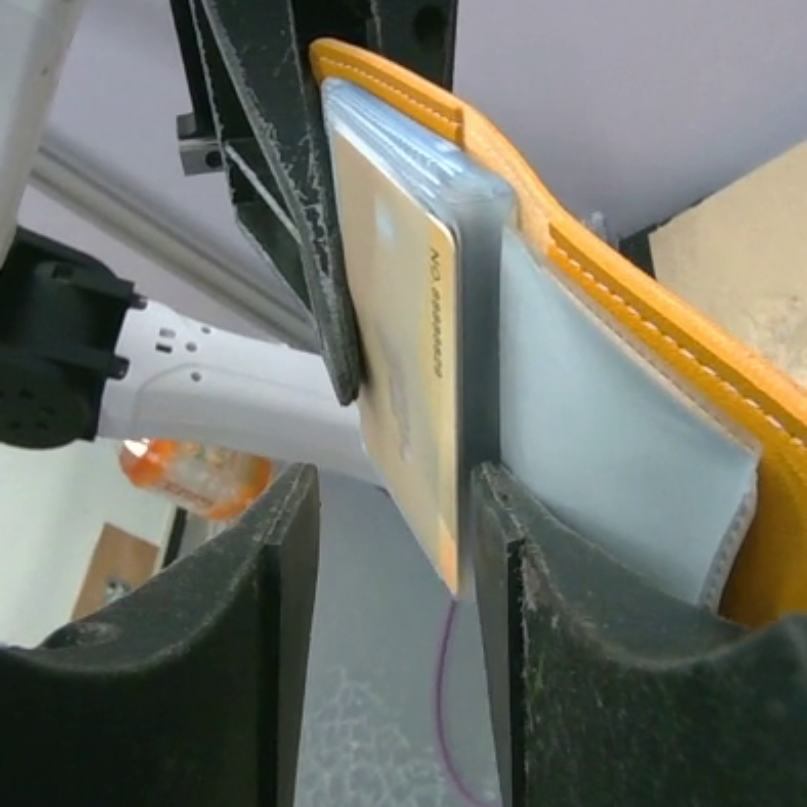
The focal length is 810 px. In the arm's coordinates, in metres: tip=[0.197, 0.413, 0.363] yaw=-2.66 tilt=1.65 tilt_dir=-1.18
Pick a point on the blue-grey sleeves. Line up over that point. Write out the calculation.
Blue-grey sleeves: at (609, 414)
Spot straight below the gripper: (419, 487)
Error right in the picture ≈ 0.047 m
Error up in the picture ≈ -0.022 m (as if seen from straight overhead; perspective puts the point's pixel above the landing spot)
Picture right, in the arm's axes = (cos(yaw), sin(yaw)) = (cos(-2.66), sin(-2.66)) = (-0.886, -0.463)
Picture up, in the arm's axes = (-sin(yaw), cos(yaw)) = (0.463, -0.886)
Move = error right * picture right + error up * picture up = 0.047 * (-0.886, -0.463) + (-0.022) * (0.463, -0.886) = (-0.052, -0.002) m
New position = tip + move = (0.197, 0.413) + (-0.052, -0.002) = (0.145, 0.411) m
Length of the move = sqrt((-0.052)^2 + (-0.002)^2) = 0.052 m
Lined up before the move (within 0.02 m)? 0.052 >= 0.02, so no
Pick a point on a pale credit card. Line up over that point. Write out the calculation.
Pale credit card: at (406, 334)
Spot straight below the gripper: (419, 487)
Error right in the picture ≈ 0.015 m
Error up in the picture ≈ 0.016 m
Picture right, in the arm's axes = (cos(yaw), sin(yaw)) = (cos(-2.66), sin(-2.66)) = (-0.886, -0.463)
Picture up, in the arm's axes = (-sin(yaw), cos(yaw)) = (0.463, -0.886)
Move = error right * picture right + error up * picture up = 0.015 * (-0.886, -0.463) + 0.016 * (0.463, -0.886) = (-0.006, -0.021) m
New position = tip + move = (0.197, 0.413) + (-0.006, -0.021) = (0.191, 0.392) m
Length of the move = sqrt((-0.006)^2 + (-0.021)^2) = 0.022 m
Lined up before the move (within 0.02 m)? 0.022 >= 0.02, so no
